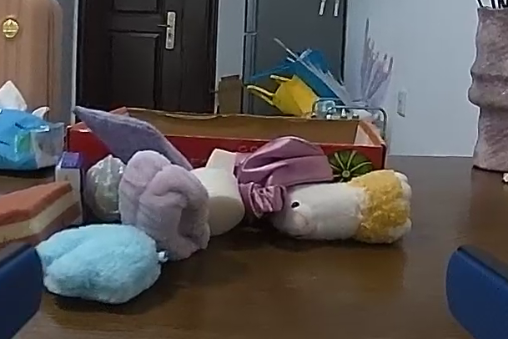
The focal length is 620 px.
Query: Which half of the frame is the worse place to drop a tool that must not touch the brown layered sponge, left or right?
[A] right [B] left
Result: B
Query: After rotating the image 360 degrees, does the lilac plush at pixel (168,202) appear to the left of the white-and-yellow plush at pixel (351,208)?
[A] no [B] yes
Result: B
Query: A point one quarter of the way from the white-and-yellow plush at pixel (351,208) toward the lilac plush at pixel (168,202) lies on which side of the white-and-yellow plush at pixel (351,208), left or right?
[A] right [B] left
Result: B
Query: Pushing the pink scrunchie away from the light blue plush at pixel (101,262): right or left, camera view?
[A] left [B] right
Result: B
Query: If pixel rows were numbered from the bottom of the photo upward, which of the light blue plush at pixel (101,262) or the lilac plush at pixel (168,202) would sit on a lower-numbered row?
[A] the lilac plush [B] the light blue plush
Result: B
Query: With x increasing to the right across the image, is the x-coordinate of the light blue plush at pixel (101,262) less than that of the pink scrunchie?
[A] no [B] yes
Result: B
